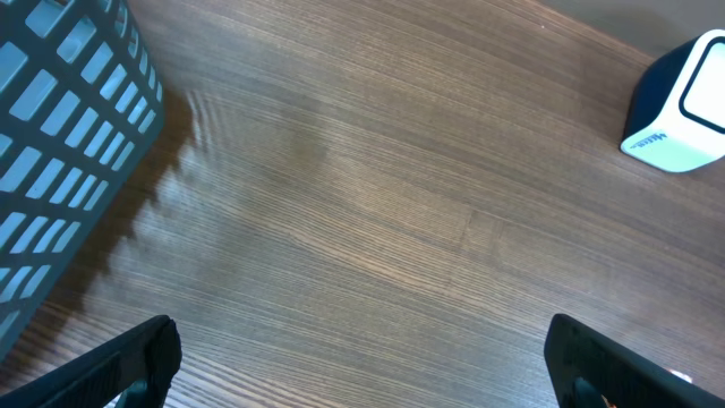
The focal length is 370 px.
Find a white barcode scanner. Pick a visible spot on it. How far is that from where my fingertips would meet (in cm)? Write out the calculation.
Where the fingertips would meet: pixel (359, 335), depth ≈ 9.5 cm
White barcode scanner: pixel (675, 120), depth ≈ 37.0 cm
Ahead = object depth - fingertip depth = 37.0 - 9.5 = 27.5 cm
Right of the fingertips ≈ 32.0 cm
Down from the fingertips ≈ -12.0 cm
Distance = √(ahead² + right² + down²) = √(27.5² + 32.0² + (-12.0)²) = 43.9 cm
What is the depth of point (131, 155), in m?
0.306
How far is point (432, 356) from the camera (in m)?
0.351
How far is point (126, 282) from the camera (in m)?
0.320
